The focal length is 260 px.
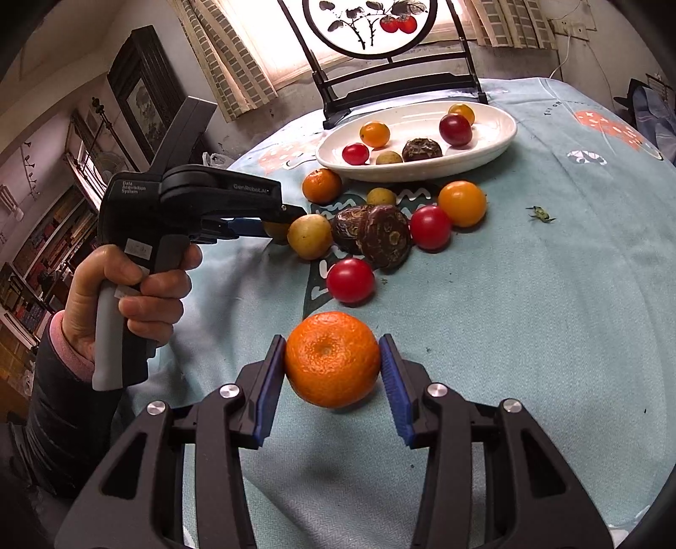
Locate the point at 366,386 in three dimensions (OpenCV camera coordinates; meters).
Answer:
(0.014, 0.048, 0.105)

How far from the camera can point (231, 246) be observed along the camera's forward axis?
11.91 inches

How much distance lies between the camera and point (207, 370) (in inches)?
6.85

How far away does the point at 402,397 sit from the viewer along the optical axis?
0.077 m

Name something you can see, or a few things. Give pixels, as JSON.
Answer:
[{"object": "grey handle", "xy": [107, 338]}, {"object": "pink cuff", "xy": [69, 351]}, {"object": "dark quilted sleeve", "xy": [63, 422]}]

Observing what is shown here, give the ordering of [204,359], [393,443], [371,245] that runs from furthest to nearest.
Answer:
[204,359] > [371,245] > [393,443]

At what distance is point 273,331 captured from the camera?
181 mm

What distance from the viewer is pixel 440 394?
74 mm

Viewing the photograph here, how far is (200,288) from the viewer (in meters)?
0.265

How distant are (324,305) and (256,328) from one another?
57 mm

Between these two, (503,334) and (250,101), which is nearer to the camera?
(503,334)

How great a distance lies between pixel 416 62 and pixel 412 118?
20.1 cm

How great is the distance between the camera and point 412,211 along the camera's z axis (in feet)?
0.707

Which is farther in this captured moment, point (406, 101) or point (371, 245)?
point (406, 101)

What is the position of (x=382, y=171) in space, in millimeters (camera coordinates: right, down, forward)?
(42, -90, 210)

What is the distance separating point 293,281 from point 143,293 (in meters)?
0.118

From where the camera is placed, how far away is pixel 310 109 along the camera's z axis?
3.722ft

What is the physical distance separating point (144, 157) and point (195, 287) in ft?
6.588
